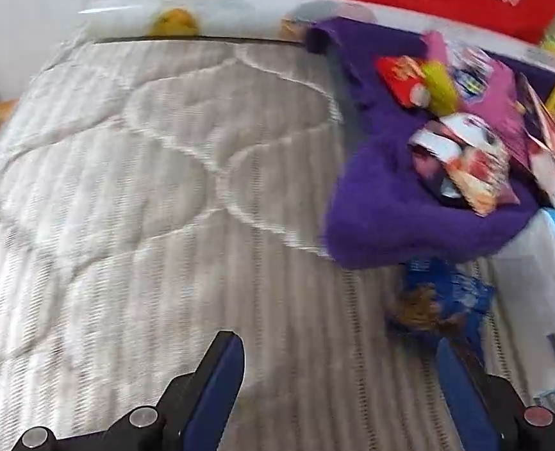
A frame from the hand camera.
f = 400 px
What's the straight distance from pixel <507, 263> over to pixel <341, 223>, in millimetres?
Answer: 103
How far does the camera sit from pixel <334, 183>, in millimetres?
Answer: 232
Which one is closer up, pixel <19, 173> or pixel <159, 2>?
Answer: pixel <19, 173>
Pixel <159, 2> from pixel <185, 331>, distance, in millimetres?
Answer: 262
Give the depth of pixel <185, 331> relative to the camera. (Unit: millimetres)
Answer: 169
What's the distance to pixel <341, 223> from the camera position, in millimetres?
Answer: 182
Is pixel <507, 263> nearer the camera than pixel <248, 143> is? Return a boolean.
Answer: True
